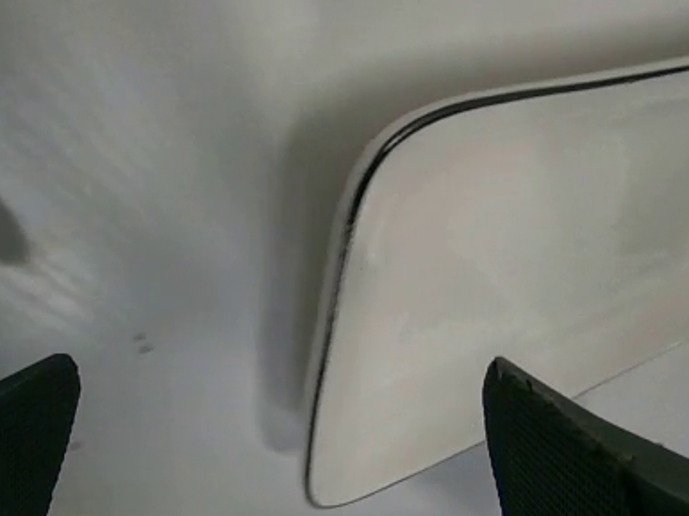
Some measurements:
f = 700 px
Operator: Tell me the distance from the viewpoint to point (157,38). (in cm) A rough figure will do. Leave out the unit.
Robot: 13
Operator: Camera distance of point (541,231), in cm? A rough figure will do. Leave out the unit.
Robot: 26
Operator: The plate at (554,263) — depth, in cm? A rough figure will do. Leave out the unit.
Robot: 28
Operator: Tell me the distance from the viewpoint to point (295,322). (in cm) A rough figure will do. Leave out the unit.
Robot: 21
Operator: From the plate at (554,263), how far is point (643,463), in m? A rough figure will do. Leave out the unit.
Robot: 0.20
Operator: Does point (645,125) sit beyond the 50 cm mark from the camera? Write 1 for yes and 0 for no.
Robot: 0
